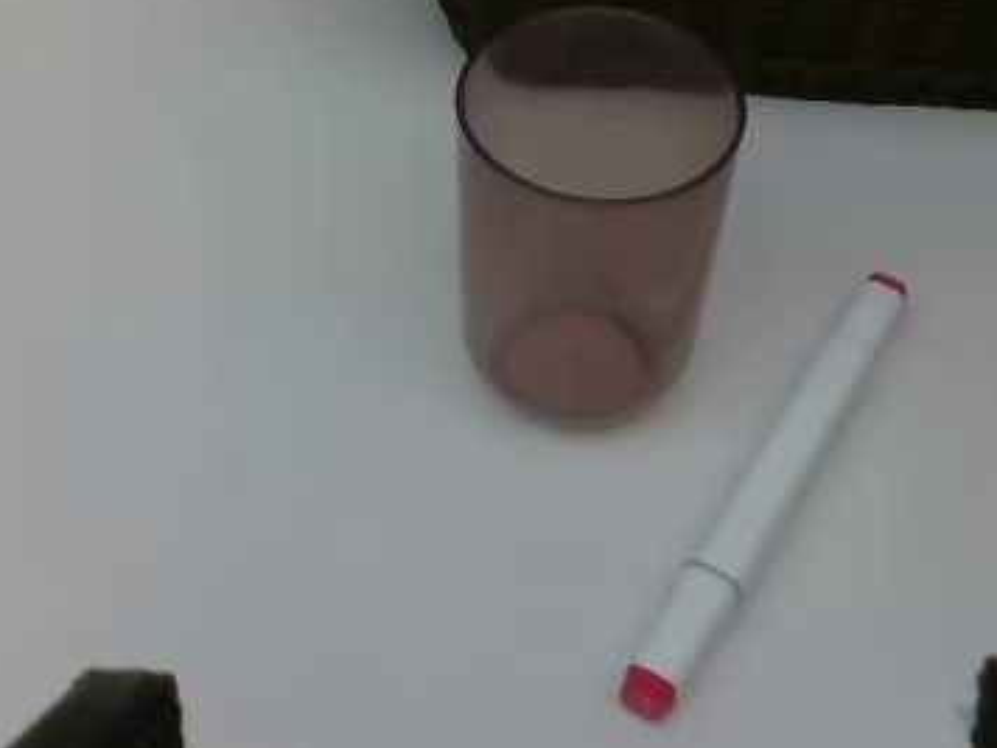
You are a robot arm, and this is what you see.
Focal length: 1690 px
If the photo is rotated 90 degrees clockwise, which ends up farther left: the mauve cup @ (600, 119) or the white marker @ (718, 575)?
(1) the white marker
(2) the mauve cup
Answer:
1
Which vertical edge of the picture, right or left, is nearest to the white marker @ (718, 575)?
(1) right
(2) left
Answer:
1
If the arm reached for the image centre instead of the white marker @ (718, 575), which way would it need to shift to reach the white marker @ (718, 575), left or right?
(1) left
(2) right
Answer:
2
